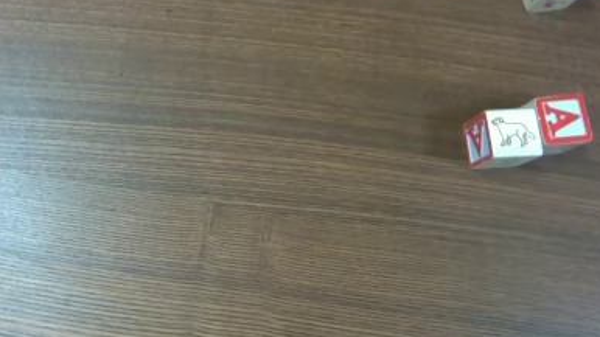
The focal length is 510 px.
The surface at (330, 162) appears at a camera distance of 32 centimetres.
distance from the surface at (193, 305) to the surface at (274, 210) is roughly 8 centimetres
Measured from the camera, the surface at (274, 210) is 31 centimetres away.
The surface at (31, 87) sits 31 centimetres from the camera.
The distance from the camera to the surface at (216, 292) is 29 centimetres.
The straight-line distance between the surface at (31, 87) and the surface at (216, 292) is 18 centimetres.
